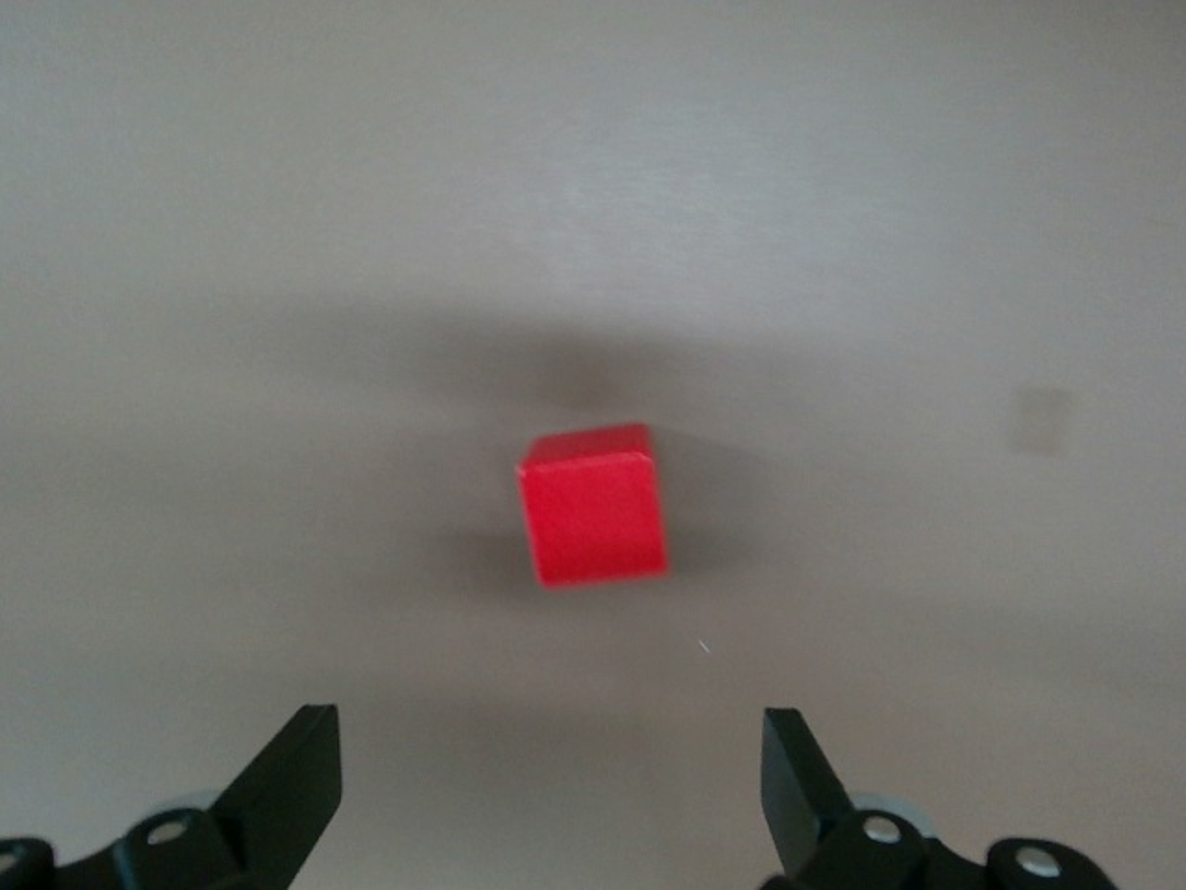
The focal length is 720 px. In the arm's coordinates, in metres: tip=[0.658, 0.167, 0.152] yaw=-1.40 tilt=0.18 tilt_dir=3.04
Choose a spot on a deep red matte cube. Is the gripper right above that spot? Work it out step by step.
Deep red matte cube: pixel (590, 481)
Going straight down, the gripper lands at: (583, 553)
Offset right in the image ≈ 0.003 m
Offset up in the image ≈ 0.027 m
Image right, in the arm's axes = (cos(yaw), sin(yaw)) = (cos(-1.40), sin(-1.40)) = (0.170, -0.985)
Image up, in the arm's axes = (-sin(yaw), cos(yaw)) = (0.985, 0.170)
Move = offset right × image right + offset up × image up = 0.003 × (0.170, -0.985) + 0.027 × (0.985, 0.170) = (0.027, 0.002) m
Target = tip + move = (0.658, 0.167) + (0.027, 0.002) = (0.685, 0.169) m
Distance to move = √(0.027² + 0.002²) = 0.027 m
Lined up (within 0.02 m)? 0.027 ≥ 0.02, so no
